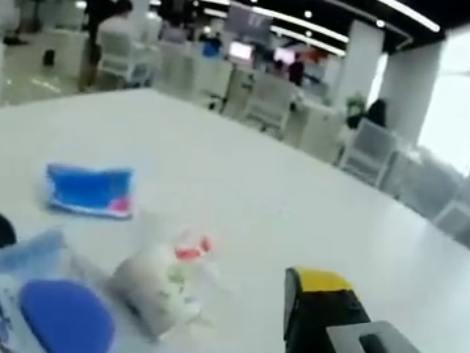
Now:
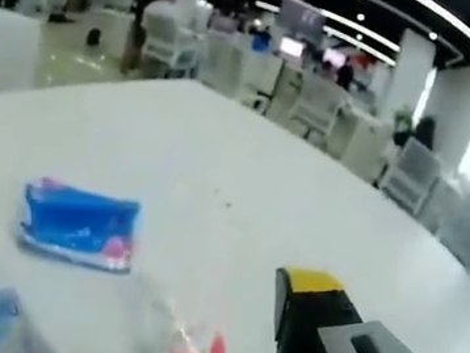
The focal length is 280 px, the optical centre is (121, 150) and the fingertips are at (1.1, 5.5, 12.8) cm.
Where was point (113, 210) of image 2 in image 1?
[114, 176]
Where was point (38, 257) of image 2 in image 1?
[64, 215]
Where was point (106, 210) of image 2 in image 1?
[109, 177]
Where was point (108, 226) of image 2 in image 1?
[110, 189]
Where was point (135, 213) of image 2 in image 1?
[130, 177]
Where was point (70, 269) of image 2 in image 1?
[90, 220]
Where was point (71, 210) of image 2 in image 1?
[84, 179]
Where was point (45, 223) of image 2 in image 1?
[65, 191]
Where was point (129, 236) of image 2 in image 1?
[127, 195]
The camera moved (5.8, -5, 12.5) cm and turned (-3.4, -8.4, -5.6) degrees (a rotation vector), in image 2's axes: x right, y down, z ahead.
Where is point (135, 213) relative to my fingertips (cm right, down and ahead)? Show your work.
Match in image 1: (130, 177)
Lens distortion: small
Corrected for the turn = (130, 177) rotated by (3.4, 8.4, 5.6) degrees = (169, 163)
Disparity in y = 163 - 213 = -50 px
Pixels from centre = 163 - 150 = 13 px
Depth = (focal length * move down - pixels from centre * move ahead) / disparity = (280 * (-5) - 13 * 12.5) / (-50) = (-1400 - 162.5) / (-50) = -1562.5 / (-50) = 31.2 cm
Right of the camera: about 1.7 cm
Down from the camera: about 7.2 cm
From the fingertips = (right, down, depth) - fingertips = (1.7, 7.2, 31.2) - (1.1, 5.5, 12.8) = (0.6, 1.7, 18.4) cm
Between the fingers? no
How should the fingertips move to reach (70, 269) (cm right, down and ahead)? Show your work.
Match in image 1: (90, 220)
Lens distortion: too large to triangulate
Estimated depth: about 26.8 cm
Right of the camera: about -5.3 cm
Down from the camera: about 12.5 cm
From the fingertips = (right, down, depth) - fingertips = (-5.3, 12.5, 26.8) - (1.1, 5.5, 12.8) = (-6.4, 7.0, 14.0) cm
Between the fingers? no
